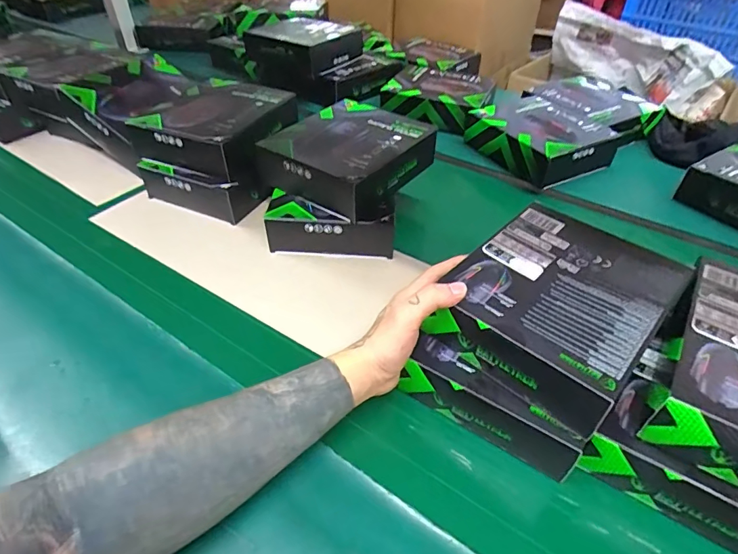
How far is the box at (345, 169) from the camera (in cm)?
59.5
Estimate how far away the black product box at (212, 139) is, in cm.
64.7
